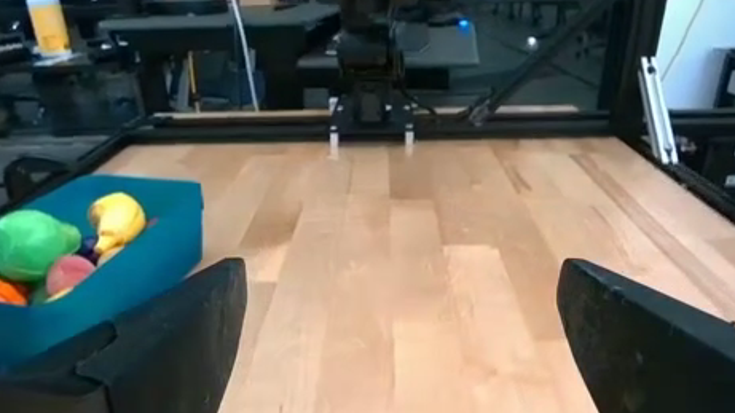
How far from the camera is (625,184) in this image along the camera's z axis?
58.5 cm

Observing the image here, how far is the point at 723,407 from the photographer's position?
6.6 cm

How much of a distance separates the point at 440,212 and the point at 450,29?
34.99 inches

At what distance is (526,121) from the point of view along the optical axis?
2.465ft

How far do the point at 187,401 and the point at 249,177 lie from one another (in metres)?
0.569

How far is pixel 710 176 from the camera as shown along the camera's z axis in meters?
0.740

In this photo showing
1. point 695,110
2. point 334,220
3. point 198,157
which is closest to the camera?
point 334,220

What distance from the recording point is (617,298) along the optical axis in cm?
8.7

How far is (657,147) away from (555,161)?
13.0 centimetres

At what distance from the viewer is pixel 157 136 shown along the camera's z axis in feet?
2.511

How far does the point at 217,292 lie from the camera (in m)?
0.089

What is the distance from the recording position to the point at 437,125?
2.443ft

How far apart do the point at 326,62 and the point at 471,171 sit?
20.23 inches

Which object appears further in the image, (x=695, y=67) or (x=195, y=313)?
(x=695, y=67)

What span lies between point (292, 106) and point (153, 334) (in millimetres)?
1054

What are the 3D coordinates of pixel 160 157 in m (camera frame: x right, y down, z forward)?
(-0.288, -0.069, 0.709)

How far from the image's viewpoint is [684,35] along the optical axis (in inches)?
114.11

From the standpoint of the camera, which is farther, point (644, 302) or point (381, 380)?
point (381, 380)

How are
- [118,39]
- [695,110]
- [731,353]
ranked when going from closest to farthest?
[731,353] < [695,110] < [118,39]

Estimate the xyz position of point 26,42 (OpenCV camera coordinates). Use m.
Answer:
(-1.377, -0.662, 2.023)

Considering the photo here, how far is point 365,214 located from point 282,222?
0.085 meters

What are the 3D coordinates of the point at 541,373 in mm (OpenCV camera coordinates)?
(107, 103, 322)
